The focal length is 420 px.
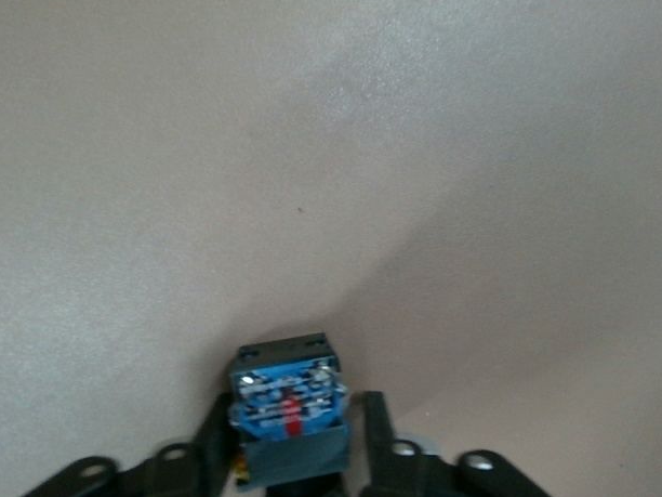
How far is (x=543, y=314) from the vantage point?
16.5cm

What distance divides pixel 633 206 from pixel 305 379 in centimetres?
14.6

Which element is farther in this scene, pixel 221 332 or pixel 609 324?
pixel 609 324

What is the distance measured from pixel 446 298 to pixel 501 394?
0.150 ft

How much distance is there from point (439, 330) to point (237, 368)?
0.252ft

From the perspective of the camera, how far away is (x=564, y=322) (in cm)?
16.6

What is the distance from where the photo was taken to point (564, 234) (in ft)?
0.54

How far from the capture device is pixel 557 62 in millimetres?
160

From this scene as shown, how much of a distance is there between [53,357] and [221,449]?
67 millimetres

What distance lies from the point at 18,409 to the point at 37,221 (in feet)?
0.21

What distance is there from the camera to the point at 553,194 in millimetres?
163

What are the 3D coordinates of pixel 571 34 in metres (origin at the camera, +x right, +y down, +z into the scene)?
(0.091, -0.081, 0.160)

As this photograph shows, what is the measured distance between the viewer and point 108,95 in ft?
0.46

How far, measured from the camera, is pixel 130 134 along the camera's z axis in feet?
0.46

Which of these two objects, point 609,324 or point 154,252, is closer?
point 154,252

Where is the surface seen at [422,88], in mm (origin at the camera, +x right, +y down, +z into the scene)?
(33, -58, 154)

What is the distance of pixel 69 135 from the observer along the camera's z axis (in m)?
0.14

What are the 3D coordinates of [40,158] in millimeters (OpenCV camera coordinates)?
(-96, -30, 138)

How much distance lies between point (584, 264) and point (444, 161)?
71 millimetres

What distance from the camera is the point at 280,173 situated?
14.9cm
